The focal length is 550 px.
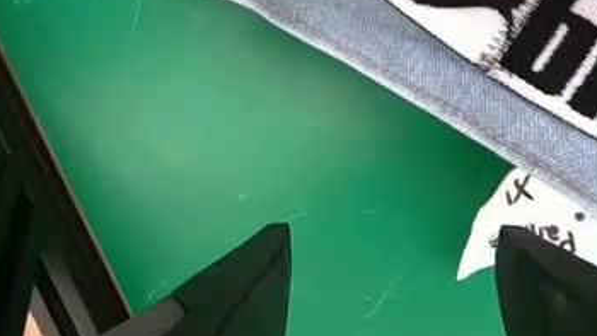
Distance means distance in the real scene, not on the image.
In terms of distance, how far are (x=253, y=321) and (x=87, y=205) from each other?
154 millimetres

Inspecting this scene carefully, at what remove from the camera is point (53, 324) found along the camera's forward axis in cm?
20.1

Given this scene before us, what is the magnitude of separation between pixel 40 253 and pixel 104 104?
2.27 inches

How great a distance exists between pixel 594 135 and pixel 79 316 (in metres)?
0.176

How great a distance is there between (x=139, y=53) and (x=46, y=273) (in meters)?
0.086

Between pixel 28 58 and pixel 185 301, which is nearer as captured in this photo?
pixel 185 301

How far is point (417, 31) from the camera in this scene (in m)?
0.133

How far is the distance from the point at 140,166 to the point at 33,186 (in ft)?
0.124

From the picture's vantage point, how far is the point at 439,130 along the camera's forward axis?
18.6 cm

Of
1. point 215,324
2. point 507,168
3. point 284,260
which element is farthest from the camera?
point 507,168

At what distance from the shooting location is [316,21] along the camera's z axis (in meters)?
0.141

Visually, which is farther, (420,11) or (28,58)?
(28,58)

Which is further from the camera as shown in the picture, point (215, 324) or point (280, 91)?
point (280, 91)

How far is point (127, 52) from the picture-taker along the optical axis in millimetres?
206

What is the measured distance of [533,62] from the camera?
0.122 metres

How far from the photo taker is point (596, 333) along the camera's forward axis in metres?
0.068

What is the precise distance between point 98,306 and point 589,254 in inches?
6.58

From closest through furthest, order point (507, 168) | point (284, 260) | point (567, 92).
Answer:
point (284, 260), point (567, 92), point (507, 168)

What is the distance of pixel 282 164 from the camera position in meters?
0.198

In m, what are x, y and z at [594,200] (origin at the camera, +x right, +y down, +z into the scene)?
(0.076, 0.008, 0.137)

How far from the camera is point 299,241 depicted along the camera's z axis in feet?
0.654

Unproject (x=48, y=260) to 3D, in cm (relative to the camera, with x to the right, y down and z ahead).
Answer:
(-8.9, 3.3, 20.2)

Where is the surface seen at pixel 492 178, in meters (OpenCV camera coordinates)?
(0.066, 0.003, 0.184)
